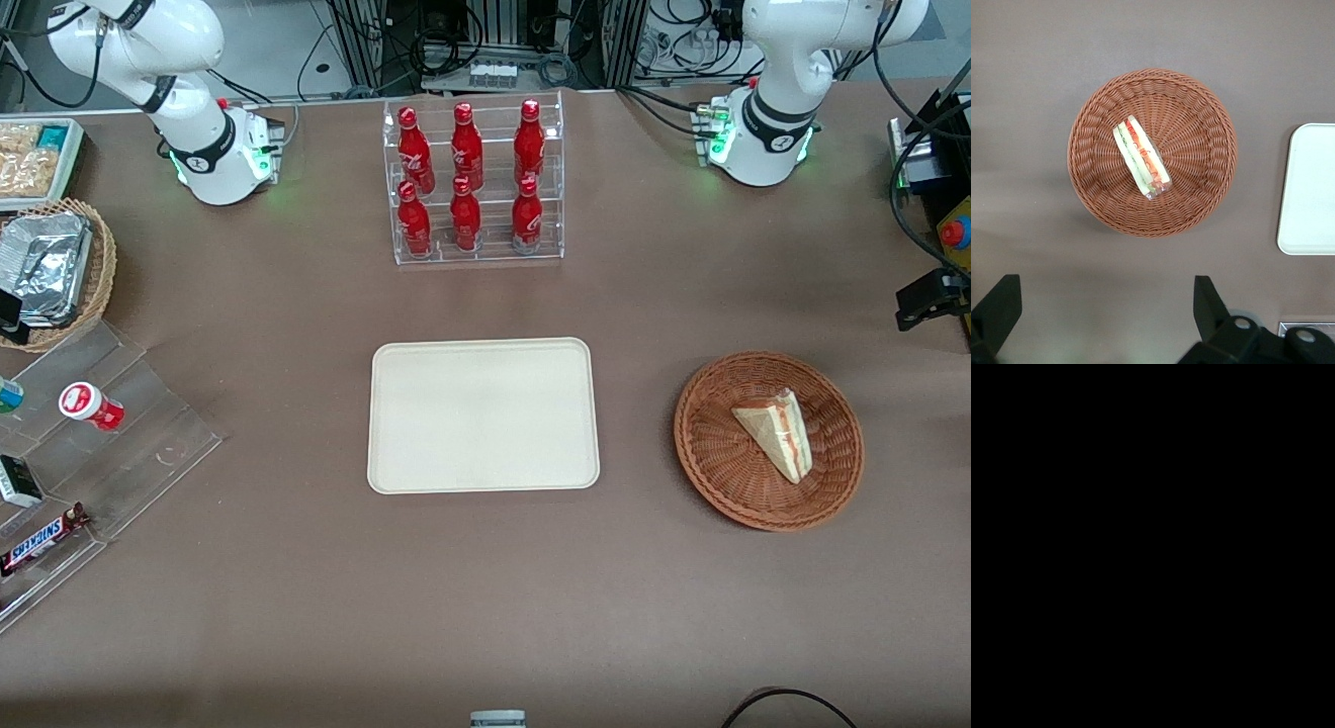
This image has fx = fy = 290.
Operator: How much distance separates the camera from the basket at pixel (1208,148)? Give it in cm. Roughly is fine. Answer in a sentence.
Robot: I'd say 55 cm.
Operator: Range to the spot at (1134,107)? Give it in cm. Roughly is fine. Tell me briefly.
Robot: Roughly 53 cm.
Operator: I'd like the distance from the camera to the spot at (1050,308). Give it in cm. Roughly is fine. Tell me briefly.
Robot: Looks like 62 cm.
